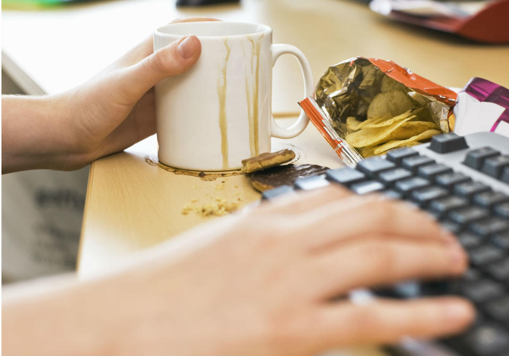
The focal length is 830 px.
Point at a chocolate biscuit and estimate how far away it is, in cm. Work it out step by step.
Location: (283, 175)
Opposite edges: (251, 182), (326, 167)
Size in pixels = sqrt((326 - 251)^2 + (182 - 167)^2) = 76 px
Actual size ≈ 5.0 cm
Distance from the camera = focal length * actual size / size in pixels = 830 * 5.0 / 76 = 54.6 cm
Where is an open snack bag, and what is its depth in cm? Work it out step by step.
Location: (377, 107)
Opposite edges: (301, 105), (451, 109)
Size in pixels = sqrt((451 - 301)^2 + (109 - 105)^2) = 150 px
Actual size ≈ 10.6 cm
Distance from the camera = focal length * actual size / size in pixels = 830 * 10.6 / 150 = 58.7 cm
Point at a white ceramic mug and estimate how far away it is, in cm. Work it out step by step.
Location: (222, 96)
Opposite edges: (186, 167), (259, 24)
Size in pixels = sqrt((259 - 186)^2 + (167 - 24)^2) = 161 px
Actual size ≈ 10.7 cm
Distance from the camera = focal length * actual size / size in pixels = 830 * 10.7 / 161 = 55.2 cm
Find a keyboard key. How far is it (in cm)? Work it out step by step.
Location: (483, 291)
Opposite edges: (463, 291), (503, 289)
Size in pixels = sqrt((503 - 463)^2 + (291 - 289)^2) = 40 px
Actual size ≈ 1.8 cm
Distance from the camera = focal length * actual size / size in pixels = 830 * 1.8 / 40 = 37.4 cm
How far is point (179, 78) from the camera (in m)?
0.544
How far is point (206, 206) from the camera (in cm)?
50.7
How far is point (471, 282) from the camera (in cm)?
38.5
